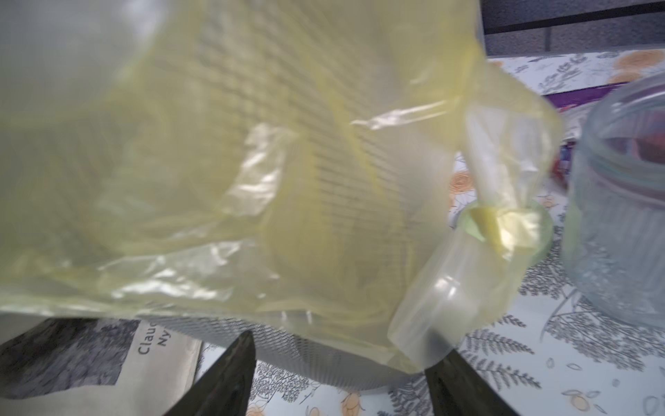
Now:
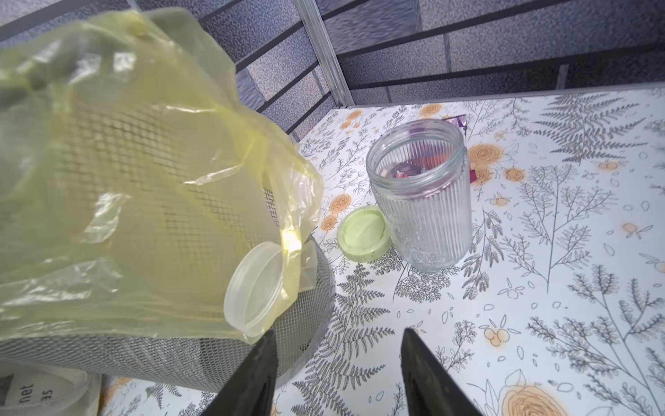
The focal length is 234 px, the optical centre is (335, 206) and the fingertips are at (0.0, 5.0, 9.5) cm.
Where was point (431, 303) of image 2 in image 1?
[620, 371]
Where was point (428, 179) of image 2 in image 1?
out of view
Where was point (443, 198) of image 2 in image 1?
out of view
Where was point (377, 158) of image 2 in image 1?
[602, 122]
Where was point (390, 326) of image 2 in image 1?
[534, 374]
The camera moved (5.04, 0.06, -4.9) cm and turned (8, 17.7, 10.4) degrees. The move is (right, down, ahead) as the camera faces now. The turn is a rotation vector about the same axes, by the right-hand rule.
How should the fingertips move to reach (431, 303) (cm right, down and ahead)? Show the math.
Same point in image 1: (620, 371)
Lens distortion: small
With the camera's turn undone = (620, 371) rotated by (-8, -17.7, -10.4) degrees = (521, 330)
Parallax in x = 521 - 431 = 90 px
Pixels from centre = 521 - 335 = 186 px
Depth = (focal length * move right - pixels from centre * move ahead) / parallax = (234 * 5.04 - 186 * (-4.9)) / 90 = (1179.36 - (-911.4)) / 90 = 2090.76 / 90 = 23.2 cm
Right of the camera ≈ 9.5 cm
Down from the camera ≈ 9.0 cm
Offset = (right, down, depth) - fingertips = (9.5, 9.0, 23.2) - (0.0, 5.0, 9.5) = (9.5, 4.0, 13.7) cm
If I closed now, would that point be between the fingertips? no
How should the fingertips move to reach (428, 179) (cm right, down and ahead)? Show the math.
Same point in image 1: out of view, so can't triangulate
Depth ≈ 16.8 cm
Right of the camera = (x - centre x) * depth / focal length = (428 - 335) * 16.8 / 234 = 6.7 cm
Down from the camera = (y - centre y) * depth / focal length = (179 - 206) * 16.8 / 234 = -1.9 cm
Offset = (right, down, depth) - fingertips = (6.7, -1.9, 16.8) - (0.0, 5.0, 9.5) = (6.7, -6.9, 7.3) cm
If I closed now, would that point be between the fingertips? no
